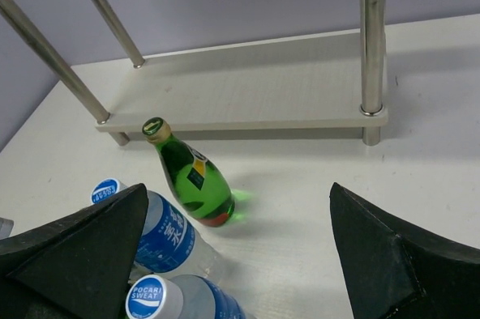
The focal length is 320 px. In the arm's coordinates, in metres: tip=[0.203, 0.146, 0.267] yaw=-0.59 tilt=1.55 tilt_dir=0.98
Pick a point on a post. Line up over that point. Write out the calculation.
Post: at (368, 74)
Where the gripper would land: (316, 315)
Gap right in the image: about 0.107 m
Gap up in the image: about 0.225 m
Image right, in the arm's axes = (cos(yaw), sin(yaw)) = (cos(-0.59), sin(-0.59)) = (0.831, -0.556)
Image up, in the arm's axes = (-sin(yaw), cos(yaw)) = (0.556, 0.831)
Move = gap right * image right + gap up * image up = 0.107 * (0.831, -0.556) + 0.225 * (0.556, 0.831) = (0.214, 0.127) m
New position = tip + move = (0.203, 0.146) + (0.214, 0.127) = (0.417, 0.273) m
Length of the move = sqrt(0.214^2 + 0.127^2) = 0.249 m
Lined up before the move (within 0.02 m)? 0.249 >= 0.02, so no
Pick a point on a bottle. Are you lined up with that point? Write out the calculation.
Bottle: at (199, 187)
Where the gripper would land: (316, 315)
Gap right in the image: about -0.110 m
Gap up in the image: about 0.128 m
Image right, in the arm's axes = (cos(yaw), sin(yaw)) = (cos(-0.59), sin(-0.59)) = (0.831, -0.556)
Image up, in the arm's axes = (-sin(yaw), cos(yaw)) = (0.556, 0.831)
Move = gap right * image right + gap up * image up = -0.110 * (0.831, -0.556) + 0.128 * (0.556, 0.831) = (-0.020, 0.168) m
New position = tip + move = (0.203, 0.146) + (-0.020, 0.168) = (0.183, 0.314) m
Length of the move = sqrt((-0.020)^2 + 0.168^2) = 0.169 m
Lined up (within 0.02 m)? 0.169 >= 0.02, so no
